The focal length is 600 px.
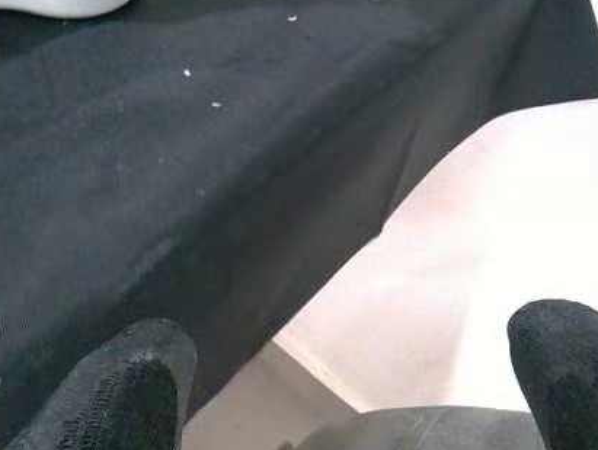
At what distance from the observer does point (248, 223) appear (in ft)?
0.578

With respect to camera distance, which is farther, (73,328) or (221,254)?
(221,254)

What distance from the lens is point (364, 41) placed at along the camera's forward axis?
22.3cm

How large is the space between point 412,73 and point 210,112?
88mm

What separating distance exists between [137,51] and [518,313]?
14.5 centimetres

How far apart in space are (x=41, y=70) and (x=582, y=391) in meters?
0.164

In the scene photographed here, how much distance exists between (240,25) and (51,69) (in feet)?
0.216

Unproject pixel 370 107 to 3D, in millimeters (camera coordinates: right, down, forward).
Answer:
(26, -41, 215)

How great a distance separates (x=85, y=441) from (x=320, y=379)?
80.6cm

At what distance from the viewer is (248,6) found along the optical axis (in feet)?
0.718

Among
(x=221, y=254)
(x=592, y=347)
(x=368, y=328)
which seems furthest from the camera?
(x=368, y=328)

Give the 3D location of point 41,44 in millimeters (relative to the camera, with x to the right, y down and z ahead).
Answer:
(-76, -53, 184)

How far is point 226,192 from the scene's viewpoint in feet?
0.552

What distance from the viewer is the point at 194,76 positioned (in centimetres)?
19.1

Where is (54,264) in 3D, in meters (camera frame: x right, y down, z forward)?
(-0.056, 0.009, 0.138)

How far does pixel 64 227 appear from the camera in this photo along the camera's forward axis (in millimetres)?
145

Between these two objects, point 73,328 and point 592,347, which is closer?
point 592,347

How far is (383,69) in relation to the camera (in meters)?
0.219

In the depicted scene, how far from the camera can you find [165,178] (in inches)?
6.41

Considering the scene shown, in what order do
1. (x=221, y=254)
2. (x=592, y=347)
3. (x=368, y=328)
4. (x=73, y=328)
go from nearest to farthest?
(x=592, y=347) → (x=73, y=328) → (x=221, y=254) → (x=368, y=328)

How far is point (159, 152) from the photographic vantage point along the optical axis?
16.8 centimetres

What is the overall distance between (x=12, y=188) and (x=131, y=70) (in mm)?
57

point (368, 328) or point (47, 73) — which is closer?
point (47, 73)
